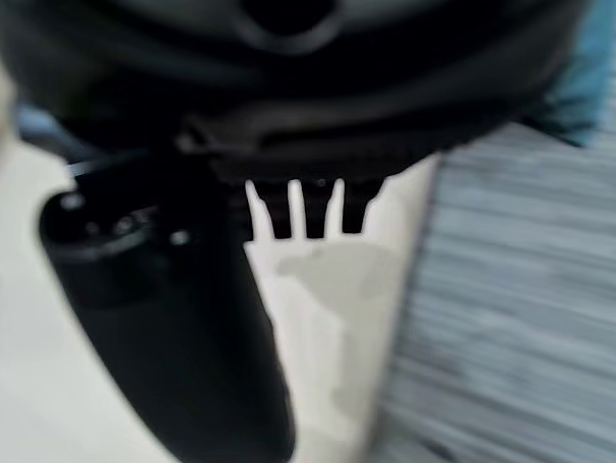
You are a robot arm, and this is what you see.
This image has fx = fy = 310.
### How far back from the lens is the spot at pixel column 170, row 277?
7.0 cm

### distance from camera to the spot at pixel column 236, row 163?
7.0 cm

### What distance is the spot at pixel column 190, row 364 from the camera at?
8.0 cm

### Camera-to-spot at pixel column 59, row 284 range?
6.8 cm

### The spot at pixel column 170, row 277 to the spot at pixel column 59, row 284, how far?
2.3 cm

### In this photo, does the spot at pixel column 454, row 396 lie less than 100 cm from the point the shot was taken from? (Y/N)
Y

